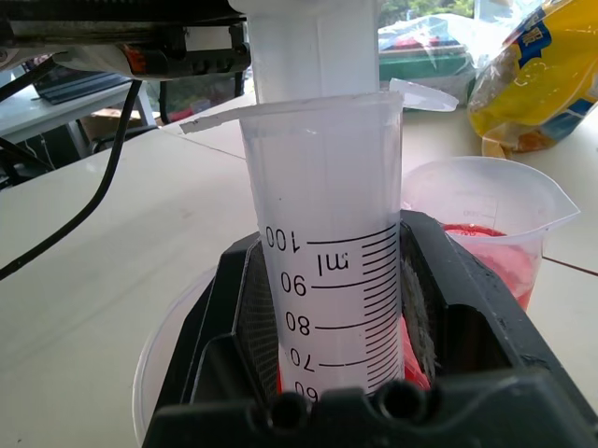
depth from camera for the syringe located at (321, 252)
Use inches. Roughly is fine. 3 in
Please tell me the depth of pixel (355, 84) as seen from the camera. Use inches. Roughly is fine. 3 in
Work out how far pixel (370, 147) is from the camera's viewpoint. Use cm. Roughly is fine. 7 cm
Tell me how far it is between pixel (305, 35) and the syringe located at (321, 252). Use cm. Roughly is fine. 4 cm
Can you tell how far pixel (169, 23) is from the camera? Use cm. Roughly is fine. 9 cm
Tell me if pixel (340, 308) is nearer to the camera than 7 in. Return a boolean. true
